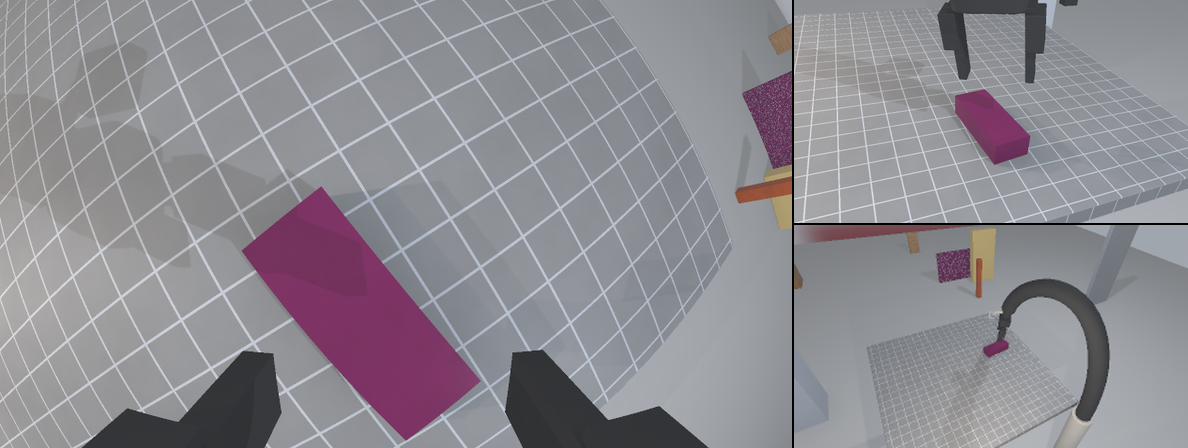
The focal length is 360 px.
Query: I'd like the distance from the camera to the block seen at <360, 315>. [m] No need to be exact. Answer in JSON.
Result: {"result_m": 0.18}
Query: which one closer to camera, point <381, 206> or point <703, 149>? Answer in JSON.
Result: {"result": "point <381, 206>"}
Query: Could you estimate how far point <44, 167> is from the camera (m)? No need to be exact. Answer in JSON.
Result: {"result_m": 0.19}
